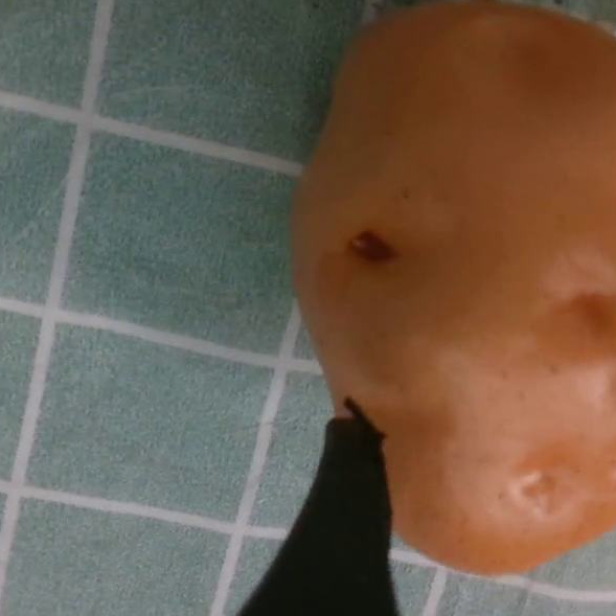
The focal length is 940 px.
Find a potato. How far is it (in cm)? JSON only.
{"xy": [505, 281], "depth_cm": 13.0}
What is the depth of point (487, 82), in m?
0.138
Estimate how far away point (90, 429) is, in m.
0.193
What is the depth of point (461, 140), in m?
0.136
